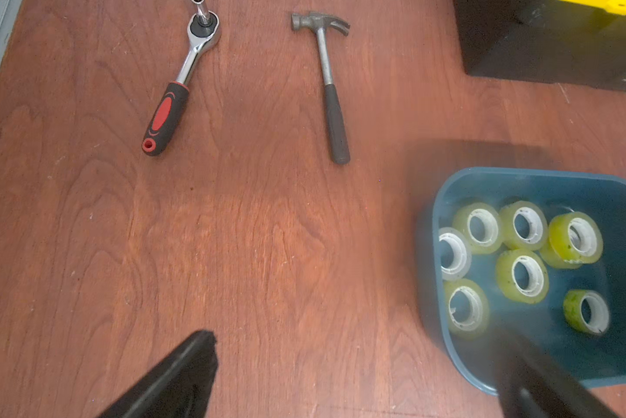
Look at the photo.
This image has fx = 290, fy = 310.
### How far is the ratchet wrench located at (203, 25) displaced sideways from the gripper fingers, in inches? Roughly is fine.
6 to the left

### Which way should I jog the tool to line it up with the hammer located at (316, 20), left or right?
left

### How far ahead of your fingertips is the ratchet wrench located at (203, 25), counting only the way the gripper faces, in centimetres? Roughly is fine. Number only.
27

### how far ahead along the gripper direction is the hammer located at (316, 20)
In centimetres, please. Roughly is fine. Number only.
30

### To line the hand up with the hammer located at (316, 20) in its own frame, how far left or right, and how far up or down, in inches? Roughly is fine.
2 to the left, 3 up

